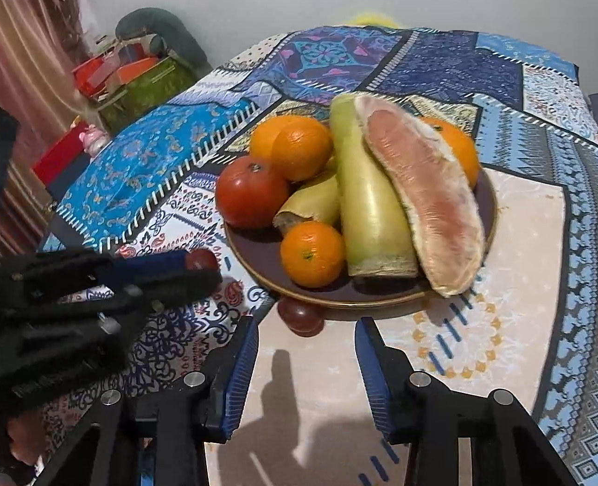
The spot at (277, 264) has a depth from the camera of 16.8 cm.
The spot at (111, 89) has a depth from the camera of 107.4 cm.
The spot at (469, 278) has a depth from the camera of 11.3 cm.
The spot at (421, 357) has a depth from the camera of 12.7 cm.
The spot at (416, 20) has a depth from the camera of 83.9 cm.
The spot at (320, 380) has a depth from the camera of 13.2 cm.
